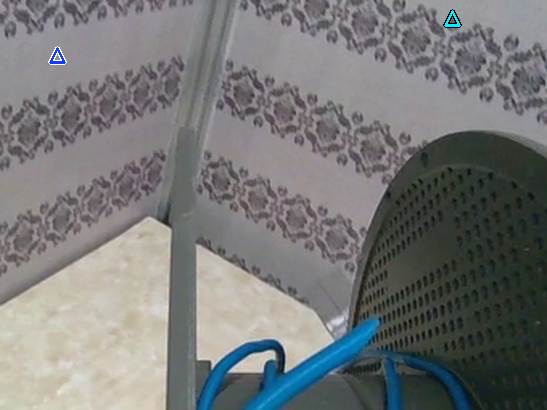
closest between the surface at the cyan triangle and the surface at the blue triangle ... surface at the blue triangle
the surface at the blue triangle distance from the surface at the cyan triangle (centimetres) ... 40.1
